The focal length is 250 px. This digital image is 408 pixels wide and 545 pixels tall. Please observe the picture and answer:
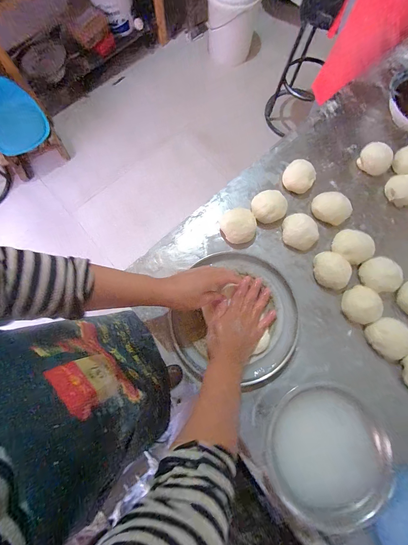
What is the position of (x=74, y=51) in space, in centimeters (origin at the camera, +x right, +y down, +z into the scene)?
(-77.6, -132.8, 144.9)

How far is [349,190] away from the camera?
558 millimetres

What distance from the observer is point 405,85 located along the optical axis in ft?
1.86

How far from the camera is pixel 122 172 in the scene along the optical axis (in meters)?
1.52

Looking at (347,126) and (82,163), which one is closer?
(347,126)

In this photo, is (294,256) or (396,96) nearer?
(294,256)

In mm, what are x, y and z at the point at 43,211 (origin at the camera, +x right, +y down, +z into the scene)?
(-925, -353, 1426)

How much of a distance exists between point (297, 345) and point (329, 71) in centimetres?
109.5

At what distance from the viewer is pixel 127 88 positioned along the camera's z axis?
172.2 centimetres

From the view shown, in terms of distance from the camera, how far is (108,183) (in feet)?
4.92

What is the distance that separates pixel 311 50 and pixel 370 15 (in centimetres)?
74.1

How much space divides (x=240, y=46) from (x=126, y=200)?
1486 millimetres

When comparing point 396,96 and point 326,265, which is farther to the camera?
point 396,96

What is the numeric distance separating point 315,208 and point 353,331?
0.26m

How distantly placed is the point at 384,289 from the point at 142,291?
1.498 feet

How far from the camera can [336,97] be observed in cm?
62.6

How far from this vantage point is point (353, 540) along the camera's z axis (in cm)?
42.4

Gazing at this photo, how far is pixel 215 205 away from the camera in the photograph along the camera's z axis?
54.4cm

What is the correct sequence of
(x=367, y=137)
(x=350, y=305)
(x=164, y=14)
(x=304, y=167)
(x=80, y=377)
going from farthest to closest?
(x=164, y=14)
(x=367, y=137)
(x=304, y=167)
(x=350, y=305)
(x=80, y=377)

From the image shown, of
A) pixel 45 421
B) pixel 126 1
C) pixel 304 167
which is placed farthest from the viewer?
pixel 126 1

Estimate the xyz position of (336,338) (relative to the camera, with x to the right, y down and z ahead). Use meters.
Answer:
(0.253, 0.126, 0.486)

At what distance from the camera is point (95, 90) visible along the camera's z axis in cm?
164.5

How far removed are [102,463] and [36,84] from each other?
1973mm
